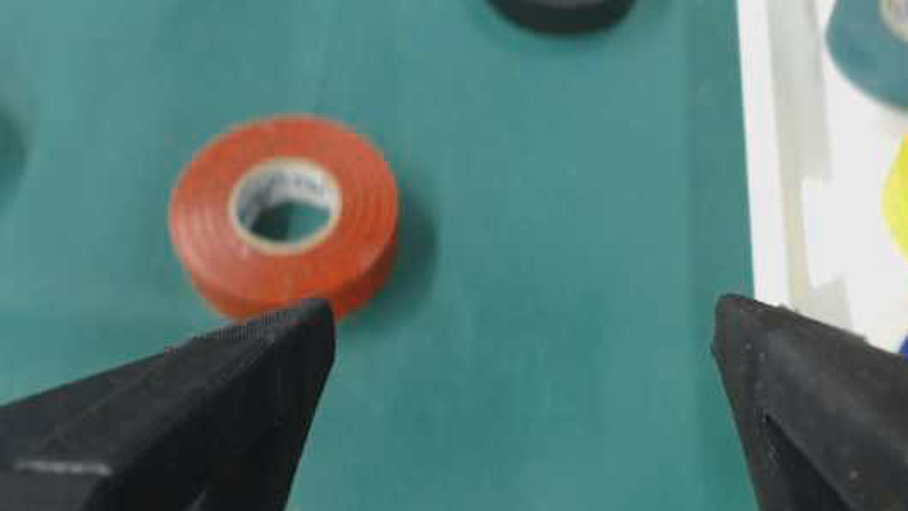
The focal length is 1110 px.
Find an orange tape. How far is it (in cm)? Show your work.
Pixel: (271, 160)
Endpoints: (170, 216), (396, 216)
Apparent size = 396 - 170 = 226 px
True size ≈ 7.2 cm
Distance from the camera = focal length · true size / apparent size = 1110 · 7.2 / 226 = 35.4 cm
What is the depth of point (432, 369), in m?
0.353
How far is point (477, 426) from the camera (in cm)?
34.5
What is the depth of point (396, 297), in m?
0.366
